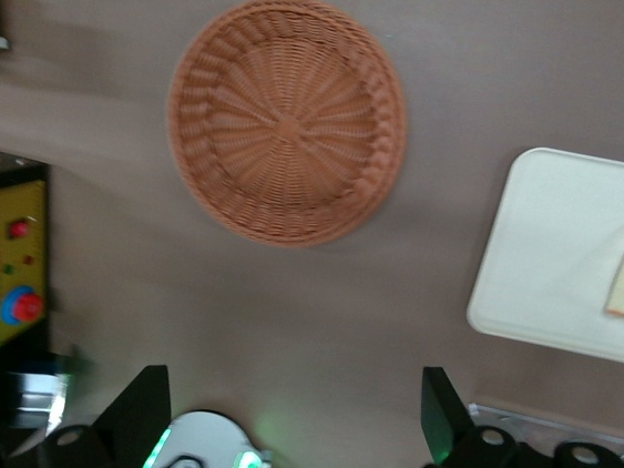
Q1. Point to any basket, then give the depth in centimeters.
A1. [287, 135], 56.3 cm

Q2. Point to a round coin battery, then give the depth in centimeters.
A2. not in the image

Q3. Locate any tray and estimate the distance from the camera (centimeters).
A3. [539, 252], 55.9 cm

Q4. What distance separates the spot at pixel [368, 36] from the camera? (in centimeters) Just the number.
A4. 46.9

Q5. How far into the scene is the spot at pixel [166, 71], counting from the camera? (in centimeters) Just the number.
A5. 57.4

